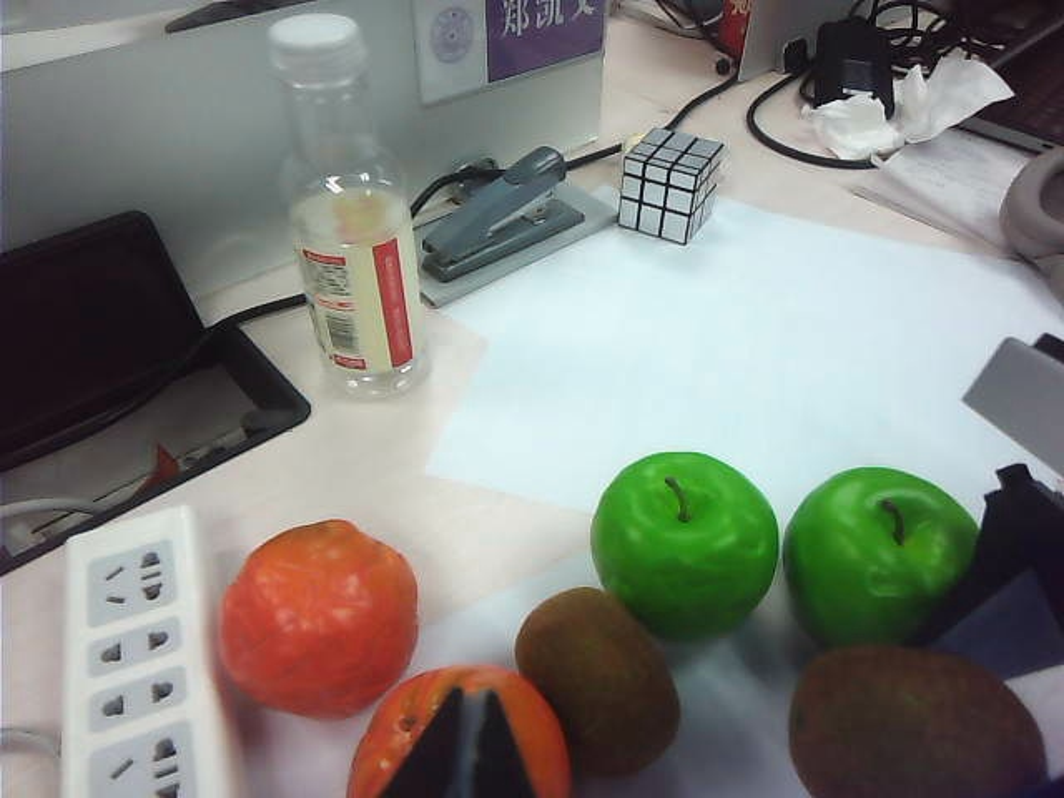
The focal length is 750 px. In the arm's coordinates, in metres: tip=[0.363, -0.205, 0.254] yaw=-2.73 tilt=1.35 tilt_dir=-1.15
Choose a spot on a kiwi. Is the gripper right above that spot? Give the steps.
Kiwi: at (604, 677)
Spot straight below the gripper: below the picture
Offset right in the picture ≈ 0.021 m
Offset up in the picture ≈ 0.092 m
Picture right, in the arm's axes = (cos(yaw), sin(yaw)) = (cos(-2.73), sin(-2.73)) = (-0.916, -0.400)
Picture up, in the arm's axes = (-sin(yaw), cos(yaw)) = (0.400, -0.916)
Move = offset right × picture right + offset up × picture up = 0.021 × (-0.916, -0.400) + 0.092 × (0.400, -0.916) = (0.018, -0.093) m
Target = tip + move = (0.363, -0.205) + (0.018, -0.093) = (0.381, -0.298) m
Length of the move = √(0.018² + (-0.093)²) = 0.095 m
Lined up (within 0.02 m)? 0.095 ≥ 0.02, so no
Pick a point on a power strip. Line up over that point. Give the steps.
Power strip: at (150, 732)
Spot straight below the gripper: below the picture
Offset right in the picture ≈ -0.145 m
Offset up in the picture ≈ 0.078 m
Picture right, in the arm's axes = (cos(yaw), sin(yaw)) = (cos(-2.73), sin(-2.73)) = (-0.916, -0.400)
Picture up, in the arm's axes = (-sin(yaw), cos(yaw)) = (0.400, -0.916)
Move = offset right × picture right + offset up × picture up = -0.145 × (-0.916, -0.400) + 0.078 × (0.400, -0.916) = (0.164, -0.013) m
Target = tip + move = (0.363, -0.205) + (0.164, -0.013) = (0.527, -0.218) m
Length of the move = √(0.164² + (-0.013)²) = 0.165 m
Lined up already (within 0.02 m)? 0.165 ≥ 0.02, so no
